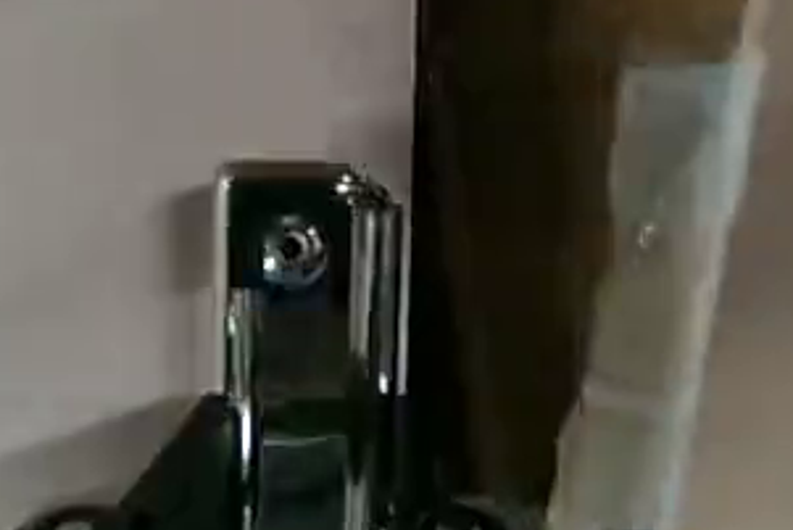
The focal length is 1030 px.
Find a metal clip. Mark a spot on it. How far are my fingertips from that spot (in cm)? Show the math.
Where the fingertips would meet: at (319, 446), depth ~ 15.6 cm
Metal clip: at (306, 230), depth ~ 13.7 cm
Forward = object depth - fingertip depth = 13.7 - 15.6 = -1.9 cm
Right of the fingertips ~ -0.1 cm
Down from the fingertips ~ -3.5 cm
Straight-line distance = sqrt(forward**2 + right**2 + down**2) = sqrt((-1.9)**2 + (-0.1)**2 + (-3.5)**2) = 4.0 cm
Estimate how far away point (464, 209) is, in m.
0.172
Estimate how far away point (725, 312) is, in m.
0.388
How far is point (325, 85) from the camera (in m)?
0.159
